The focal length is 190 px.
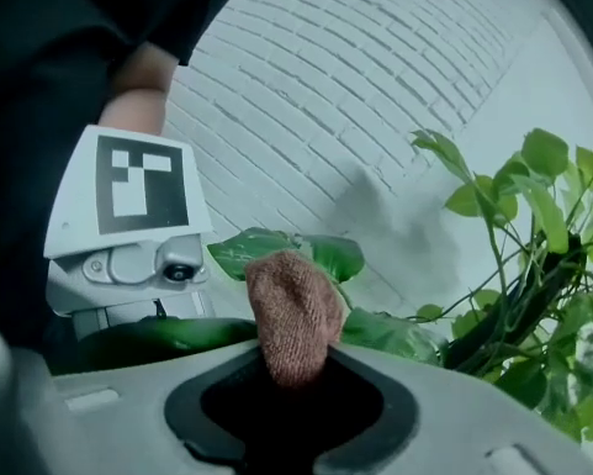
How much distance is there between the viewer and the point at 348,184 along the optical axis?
47.7 cm

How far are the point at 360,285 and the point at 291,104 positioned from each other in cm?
55.4

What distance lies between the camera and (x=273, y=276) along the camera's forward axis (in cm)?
10.0

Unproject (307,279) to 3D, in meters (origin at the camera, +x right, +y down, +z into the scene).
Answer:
(0.006, 0.021, 0.092)

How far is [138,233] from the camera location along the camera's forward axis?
77mm

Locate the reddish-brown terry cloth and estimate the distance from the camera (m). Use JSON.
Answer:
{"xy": [296, 317], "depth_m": 0.084}

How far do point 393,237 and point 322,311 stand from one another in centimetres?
47.9

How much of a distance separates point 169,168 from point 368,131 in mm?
489

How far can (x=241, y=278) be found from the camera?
0.206 meters

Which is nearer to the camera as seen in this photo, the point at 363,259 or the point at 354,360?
the point at 354,360

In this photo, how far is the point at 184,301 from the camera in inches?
4.45

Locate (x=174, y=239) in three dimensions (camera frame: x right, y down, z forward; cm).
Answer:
(-6.9, 0.1, 9.4)

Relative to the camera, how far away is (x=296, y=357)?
0.250ft

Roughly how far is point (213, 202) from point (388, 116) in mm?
555

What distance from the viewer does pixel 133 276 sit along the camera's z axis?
7.8cm

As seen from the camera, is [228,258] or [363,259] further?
[363,259]

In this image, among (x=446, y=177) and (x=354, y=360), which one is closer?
(x=354, y=360)

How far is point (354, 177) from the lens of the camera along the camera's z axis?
46.9cm
